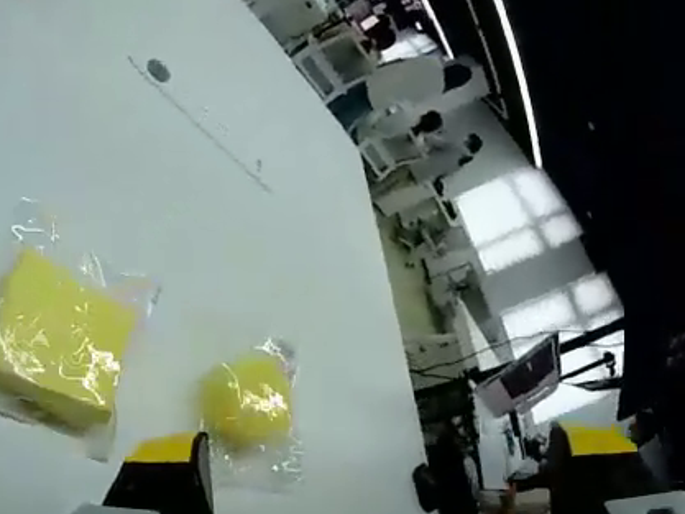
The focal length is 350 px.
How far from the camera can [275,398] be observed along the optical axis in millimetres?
286

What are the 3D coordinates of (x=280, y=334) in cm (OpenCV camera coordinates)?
(-7.5, 9.0, 40.2)

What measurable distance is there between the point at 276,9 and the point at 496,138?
4853mm

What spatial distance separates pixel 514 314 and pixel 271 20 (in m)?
4.558

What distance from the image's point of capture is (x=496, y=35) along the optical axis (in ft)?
13.985

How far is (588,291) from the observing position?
4.003 m

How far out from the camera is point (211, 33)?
0.524 metres

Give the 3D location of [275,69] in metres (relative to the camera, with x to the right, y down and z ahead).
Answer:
(-0.175, -0.458, 0.756)

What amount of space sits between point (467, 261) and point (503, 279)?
60.5 centimetres

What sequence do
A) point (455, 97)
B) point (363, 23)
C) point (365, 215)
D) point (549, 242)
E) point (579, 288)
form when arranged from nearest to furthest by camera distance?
point (365, 215) < point (363, 23) < point (579, 288) < point (549, 242) < point (455, 97)

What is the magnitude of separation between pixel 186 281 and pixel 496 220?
215.04 inches

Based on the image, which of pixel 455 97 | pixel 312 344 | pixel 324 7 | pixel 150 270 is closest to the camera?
pixel 150 270

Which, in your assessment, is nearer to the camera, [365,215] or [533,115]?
[365,215]

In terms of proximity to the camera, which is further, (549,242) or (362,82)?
(549,242)

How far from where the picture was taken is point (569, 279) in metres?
4.213

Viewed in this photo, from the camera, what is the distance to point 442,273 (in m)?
4.906

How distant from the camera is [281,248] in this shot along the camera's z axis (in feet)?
1.590

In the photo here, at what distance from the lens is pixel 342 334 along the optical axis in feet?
1.778

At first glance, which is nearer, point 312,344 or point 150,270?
point 150,270

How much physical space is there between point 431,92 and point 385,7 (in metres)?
1.029

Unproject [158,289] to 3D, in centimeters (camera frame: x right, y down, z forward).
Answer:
(-16.0, 2.6, 27.0)

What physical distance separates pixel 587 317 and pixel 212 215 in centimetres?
502.4

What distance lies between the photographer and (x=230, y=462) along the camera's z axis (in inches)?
9.87
